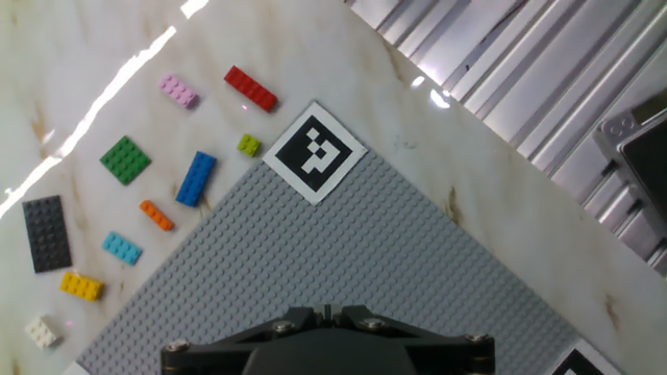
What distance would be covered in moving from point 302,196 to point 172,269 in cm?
13.2

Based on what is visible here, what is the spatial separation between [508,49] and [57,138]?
0.417m

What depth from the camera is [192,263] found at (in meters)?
0.420

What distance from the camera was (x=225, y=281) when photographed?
419 mm

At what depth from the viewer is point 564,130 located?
0.433 m

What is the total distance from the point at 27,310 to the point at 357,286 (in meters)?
0.293

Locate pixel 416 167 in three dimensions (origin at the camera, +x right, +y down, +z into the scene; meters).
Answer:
(0.072, -0.015, 0.427)

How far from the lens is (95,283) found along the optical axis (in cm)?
41.1

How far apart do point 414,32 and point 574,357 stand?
1.065ft

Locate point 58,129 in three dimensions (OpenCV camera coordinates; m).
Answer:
(-0.249, -0.048, 0.425)

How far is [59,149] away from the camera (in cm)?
42.4

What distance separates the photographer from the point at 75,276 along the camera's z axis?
0.412 meters

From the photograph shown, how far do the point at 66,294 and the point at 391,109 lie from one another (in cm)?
33.3

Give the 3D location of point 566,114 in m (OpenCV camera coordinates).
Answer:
(0.211, -0.064, 0.434)

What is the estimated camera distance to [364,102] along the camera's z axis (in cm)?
43.0

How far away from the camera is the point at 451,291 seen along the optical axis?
420 mm

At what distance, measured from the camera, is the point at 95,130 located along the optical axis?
0.425 m

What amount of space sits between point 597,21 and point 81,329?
54.4 centimetres
